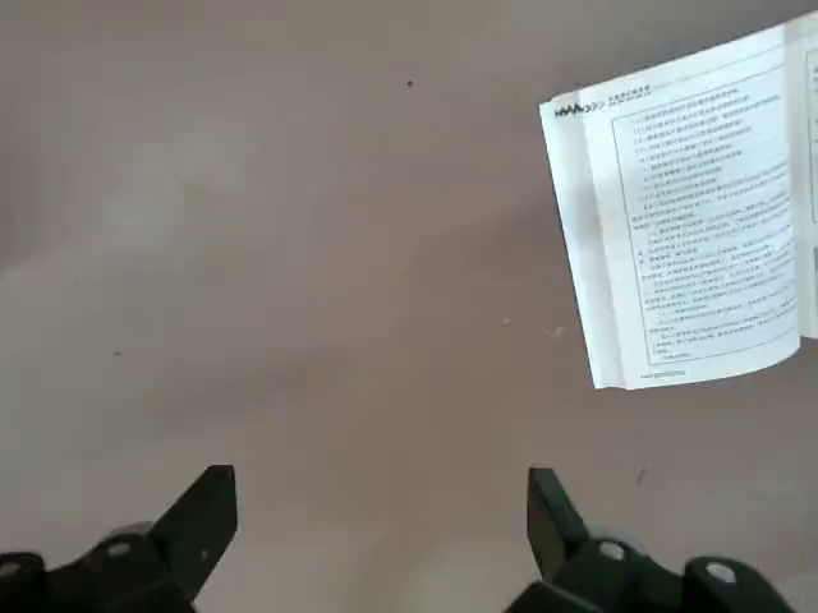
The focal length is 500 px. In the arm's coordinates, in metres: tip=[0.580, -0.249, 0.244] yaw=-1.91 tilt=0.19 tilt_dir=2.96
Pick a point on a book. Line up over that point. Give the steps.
Book: at (683, 160)
Spot straight below the gripper: (396, 278)
Gap right in the image ≈ 0.195 m
Gap up in the image ≈ 0.091 m
Image right, in the arm's axes = (cos(yaw), sin(yaw)) = (cos(-1.91), sin(-1.91)) = (-0.333, -0.943)
Image up, in the arm's axes = (-sin(yaw), cos(yaw)) = (0.943, -0.333)
Move = gap right * image right + gap up * image up = 0.195 * (-0.333, -0.943) + 0.091 * (0.943, -0.333) = (0.021, -0.214) m
Target = tip + move = (0.580, -0.249) + (0.021, -0.214) = (0.601, -0.463) m
Length of the move = sqrt(0.021^2 + (-0.214)^2) = 0.215 m
Lined up before the move (within 0.02 m)? 0.215 >= 0.02, so no
